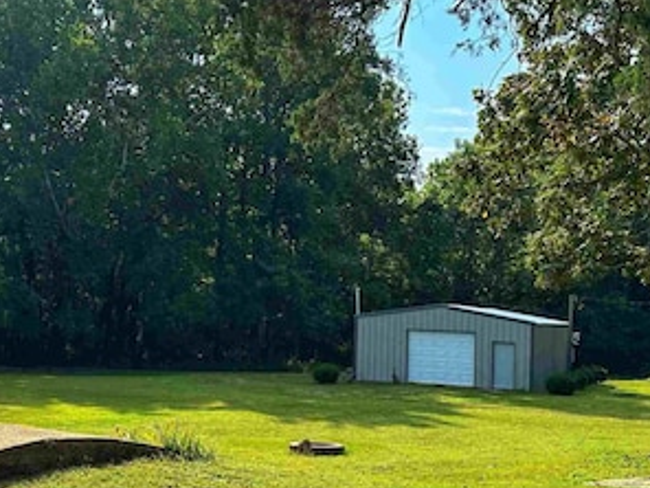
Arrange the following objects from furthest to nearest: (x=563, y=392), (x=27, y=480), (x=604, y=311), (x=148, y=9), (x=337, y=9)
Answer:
(x=604, y=311)
(x=563, y=392)
(x=148, y=9)
(x=337, y=9)
(x=27, y=480)

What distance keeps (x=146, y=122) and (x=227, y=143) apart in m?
3.69

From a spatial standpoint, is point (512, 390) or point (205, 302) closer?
point (512, 390)

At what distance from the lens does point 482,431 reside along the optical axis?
18438 mm

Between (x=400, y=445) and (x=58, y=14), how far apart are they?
26.8m

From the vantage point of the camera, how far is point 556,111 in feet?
40.3

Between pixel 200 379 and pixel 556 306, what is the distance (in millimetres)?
18321

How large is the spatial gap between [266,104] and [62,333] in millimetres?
11498

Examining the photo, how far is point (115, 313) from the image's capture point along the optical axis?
39813 millimetres

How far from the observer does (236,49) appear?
9.71 metres

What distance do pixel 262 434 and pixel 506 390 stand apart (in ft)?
50.9

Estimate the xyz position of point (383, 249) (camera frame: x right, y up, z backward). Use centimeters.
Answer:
(224, -23, -4283)

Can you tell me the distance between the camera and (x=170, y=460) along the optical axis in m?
8.46

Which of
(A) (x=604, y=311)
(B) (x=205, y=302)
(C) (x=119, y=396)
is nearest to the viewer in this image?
(C) (x=119, y=396)

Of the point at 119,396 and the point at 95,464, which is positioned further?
the point at 119,396

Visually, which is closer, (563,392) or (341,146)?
(341,146)

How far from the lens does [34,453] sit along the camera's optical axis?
25.6 feet

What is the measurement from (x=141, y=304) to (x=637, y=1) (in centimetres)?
3211

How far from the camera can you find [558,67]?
471 inches

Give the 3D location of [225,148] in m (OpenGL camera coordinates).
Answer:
(-3.73, 3.55, -39.74)

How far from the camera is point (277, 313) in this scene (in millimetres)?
40921

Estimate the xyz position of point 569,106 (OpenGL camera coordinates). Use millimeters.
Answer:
(2622, 1481, -12047)

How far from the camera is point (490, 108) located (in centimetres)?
1274
